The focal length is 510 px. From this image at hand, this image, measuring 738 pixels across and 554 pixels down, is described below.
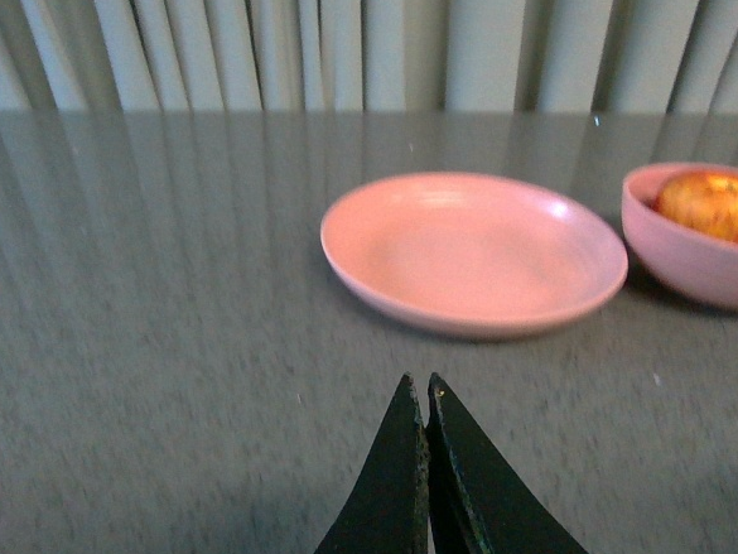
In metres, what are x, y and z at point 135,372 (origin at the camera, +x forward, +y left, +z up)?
(0.256, 0.119, -0.049)

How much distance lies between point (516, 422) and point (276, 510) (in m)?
0.112

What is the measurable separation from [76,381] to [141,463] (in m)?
0.070

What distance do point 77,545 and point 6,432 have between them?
0.076 m

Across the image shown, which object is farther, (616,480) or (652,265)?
(652,265)

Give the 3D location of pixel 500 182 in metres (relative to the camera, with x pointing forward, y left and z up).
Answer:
(0.405, -0.106, 0.076)

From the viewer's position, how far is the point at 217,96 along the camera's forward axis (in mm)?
684

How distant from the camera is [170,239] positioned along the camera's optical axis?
0.377 meters

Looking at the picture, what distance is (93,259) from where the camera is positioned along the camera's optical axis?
35.1cm

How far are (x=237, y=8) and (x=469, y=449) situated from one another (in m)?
0.677

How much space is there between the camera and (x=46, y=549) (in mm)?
180

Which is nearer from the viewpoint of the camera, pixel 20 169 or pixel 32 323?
pixel 32 323

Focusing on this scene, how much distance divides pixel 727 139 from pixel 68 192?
0.729 metres

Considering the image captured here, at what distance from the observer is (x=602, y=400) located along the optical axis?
0.242m

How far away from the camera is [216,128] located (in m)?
0.625

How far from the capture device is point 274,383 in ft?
0.819

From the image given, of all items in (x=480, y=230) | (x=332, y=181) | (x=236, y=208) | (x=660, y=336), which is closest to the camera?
(x=660, y=336)

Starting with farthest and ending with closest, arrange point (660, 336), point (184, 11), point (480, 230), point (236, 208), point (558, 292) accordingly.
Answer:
point (184, 11) > point (236, 208) > point (480, 230) > point (558, 292) > point (660, 336)

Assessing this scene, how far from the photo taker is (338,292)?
1.043 ft

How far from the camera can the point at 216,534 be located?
0.605 ft

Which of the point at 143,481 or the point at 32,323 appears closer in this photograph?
the point at 143,481

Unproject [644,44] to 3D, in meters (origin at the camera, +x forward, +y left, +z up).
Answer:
(0.648, -0.357, 0.301)

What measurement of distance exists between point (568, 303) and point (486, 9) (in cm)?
47.6
